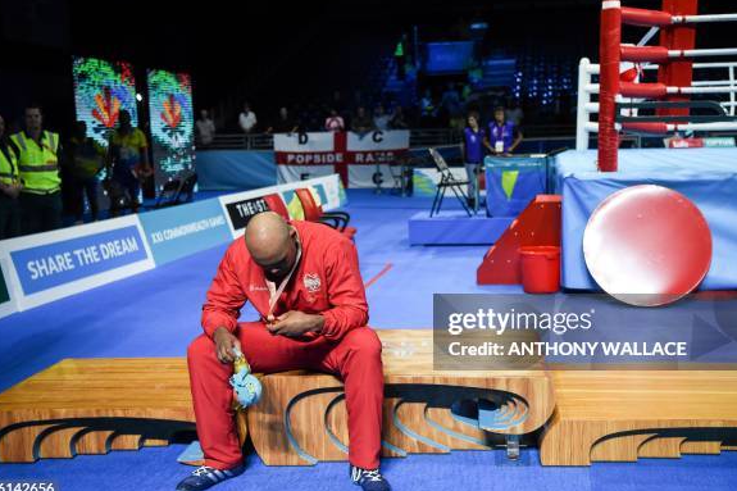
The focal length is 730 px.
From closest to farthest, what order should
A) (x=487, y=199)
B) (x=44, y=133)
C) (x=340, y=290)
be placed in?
(x=340, y=290) → (x=44, y=133) → (x=487, y=199)

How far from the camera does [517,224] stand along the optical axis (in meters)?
5.35

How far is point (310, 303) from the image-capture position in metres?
2.85

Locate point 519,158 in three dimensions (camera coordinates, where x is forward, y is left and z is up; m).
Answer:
(8.08, -1.67, 0.96)

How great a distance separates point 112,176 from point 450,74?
1300 cm

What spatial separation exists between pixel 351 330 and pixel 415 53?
2033 cm

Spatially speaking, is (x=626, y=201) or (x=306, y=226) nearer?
(x=306, y=226)

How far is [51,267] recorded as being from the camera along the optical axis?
6186 millimetres

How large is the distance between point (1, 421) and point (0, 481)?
0.24 m

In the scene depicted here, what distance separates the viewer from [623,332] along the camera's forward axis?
370cm

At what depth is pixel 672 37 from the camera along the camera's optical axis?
489 cm

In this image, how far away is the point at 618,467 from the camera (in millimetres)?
2833

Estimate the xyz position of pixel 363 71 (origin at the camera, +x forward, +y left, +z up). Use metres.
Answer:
(22.48, 0.16, 5.36)

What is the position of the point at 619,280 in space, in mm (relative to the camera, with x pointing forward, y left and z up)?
(3882, -1330, -183)

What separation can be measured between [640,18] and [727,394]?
2.34 meters

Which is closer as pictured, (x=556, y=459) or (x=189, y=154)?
(x=556, y=459)

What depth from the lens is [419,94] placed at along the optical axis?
21.2 metres

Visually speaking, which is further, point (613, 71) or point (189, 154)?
point (189, 154)

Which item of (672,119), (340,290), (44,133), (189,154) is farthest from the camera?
(189,154)

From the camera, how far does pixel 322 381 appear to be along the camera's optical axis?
2886 mm

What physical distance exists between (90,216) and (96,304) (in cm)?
694

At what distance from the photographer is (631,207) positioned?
3.82m

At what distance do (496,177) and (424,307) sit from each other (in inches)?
121
